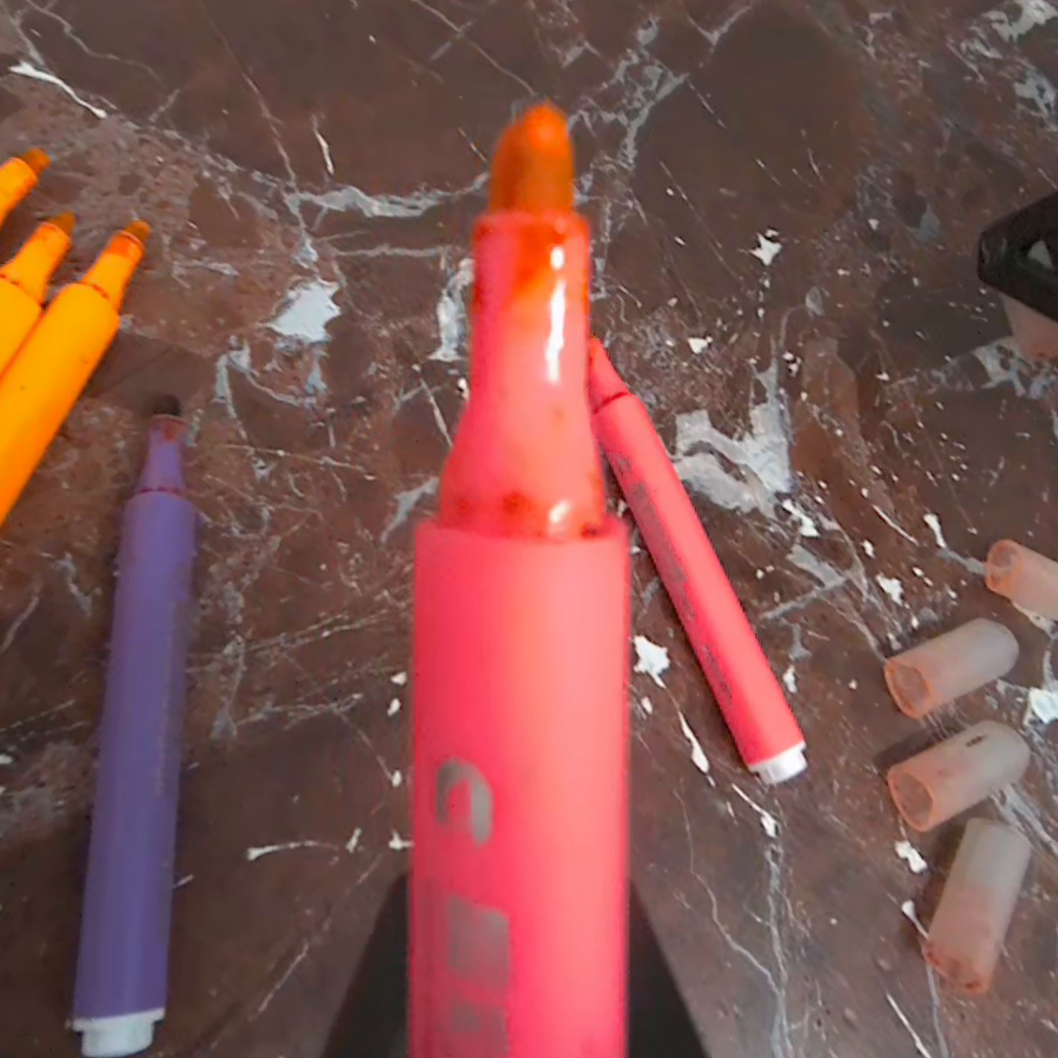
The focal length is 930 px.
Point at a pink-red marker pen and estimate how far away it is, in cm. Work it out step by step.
Pixel: (518, 695)
Endpoints: (412, 668), (629, 670)
Span in the image = √((629 − 412)² + (670 − 668)²) = 217 px
Actual span ≈ 1.4 cm
Distance from the camera = focal length × actual span ÷ span in the image = 930 × 1.4 ÷ 217 = 6.0 cm
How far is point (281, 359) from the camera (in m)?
0.243
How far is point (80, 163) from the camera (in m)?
0.249
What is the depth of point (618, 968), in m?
0.062
